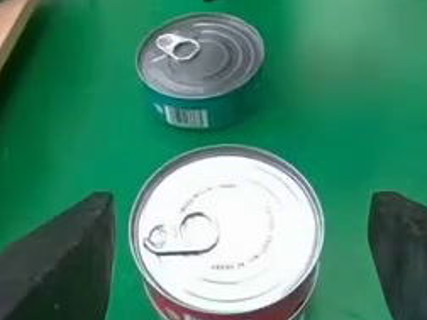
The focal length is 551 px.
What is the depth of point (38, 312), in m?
0.067
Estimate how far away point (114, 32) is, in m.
0.443
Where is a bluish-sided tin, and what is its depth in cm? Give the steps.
Position in the image: (202, 70)
Edges: (136, 71), (260, 71)
Size in pixels = 260 - 136 = 124 px
True size ~ 8.1 cm
Depth = focal length * true size / size in pixels = 551 * 8.1 / 124 = 36.0 cm
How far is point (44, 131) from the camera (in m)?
0.380
